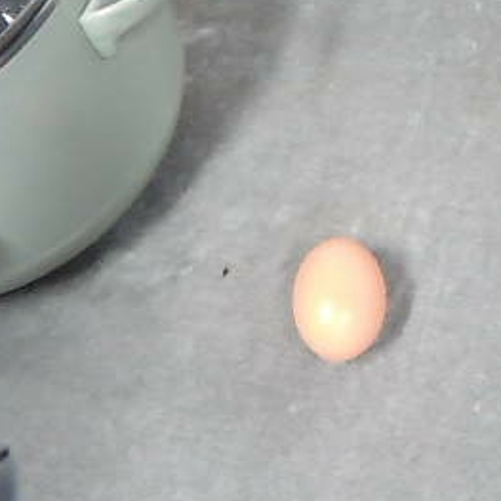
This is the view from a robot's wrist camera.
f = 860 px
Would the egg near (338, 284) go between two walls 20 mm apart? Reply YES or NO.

NO

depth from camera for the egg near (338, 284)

375 mm

